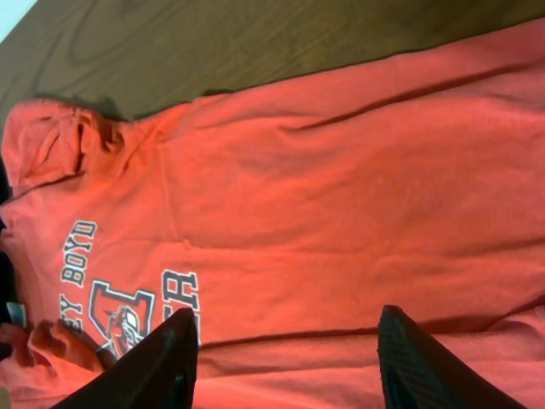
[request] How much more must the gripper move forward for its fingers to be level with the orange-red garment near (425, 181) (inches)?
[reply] 6.8 in.
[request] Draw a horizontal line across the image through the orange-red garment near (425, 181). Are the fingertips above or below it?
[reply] Below.
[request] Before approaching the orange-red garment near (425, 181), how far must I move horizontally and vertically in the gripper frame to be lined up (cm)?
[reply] Right 9.7 cm, then down 2.7 cm.
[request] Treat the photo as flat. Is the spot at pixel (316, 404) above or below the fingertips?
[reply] Below.
